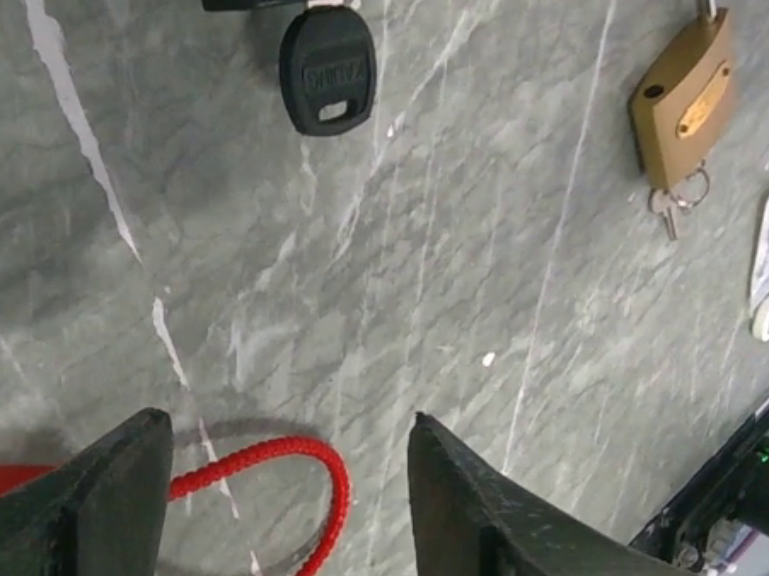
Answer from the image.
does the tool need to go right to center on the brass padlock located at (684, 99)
Yes.
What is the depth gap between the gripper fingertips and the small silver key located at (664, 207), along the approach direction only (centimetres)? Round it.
Still 17 centimetres.
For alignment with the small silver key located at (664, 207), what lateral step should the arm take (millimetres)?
About 159 millimetres right.
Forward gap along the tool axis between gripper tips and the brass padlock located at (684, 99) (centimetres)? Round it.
I'd say 17 centimetres.
